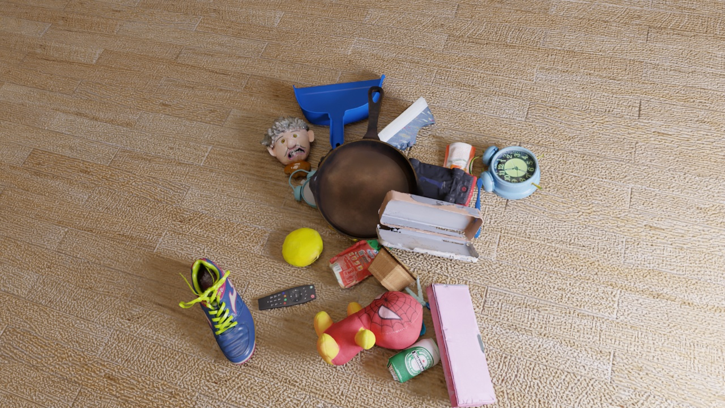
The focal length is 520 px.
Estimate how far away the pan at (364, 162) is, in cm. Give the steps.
Edge pixels: (383, 94), (313, 199)
Actual size ≈ 28.2 cm
Size in the image = √((383 - 313)² + (199 - 94)²) = 126 px
Distance from the camera = focal length · actual size / size in the image = 520 · 28.2 / 126 = 116.4 cm
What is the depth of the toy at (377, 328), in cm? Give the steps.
Edge pixels: (317, 341), (423, 314)
Actual size ≈ 21.3 cm
Size in the image = √((423 - 317)² + (341 - 314)²) = 109 px
Distance from the camera = focal length · actual size / size in the image = 520 · 21.3 / 109 = 101.6 cm
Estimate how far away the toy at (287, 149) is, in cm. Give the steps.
Edge pixels: (287, 116), (287, 174)
Actual size ≈ 14.2 cm
Size in the image = 174 - 116 = 58 px
Distance from the camera = focal length · actual size / size in the image = 520 · 14.2 / 58 = 127.3 cm
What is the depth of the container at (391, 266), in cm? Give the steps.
Edge pixels: (378, 251), (413, 284)
Actual size ≈ 9.7 cm
Size in the image = √((413 - 378)² + (284 - 251)²) = 48 px
Distance from the camera = focal length · actual size / size in the image = 520 · 9.7 / 48 = 105.1 cm
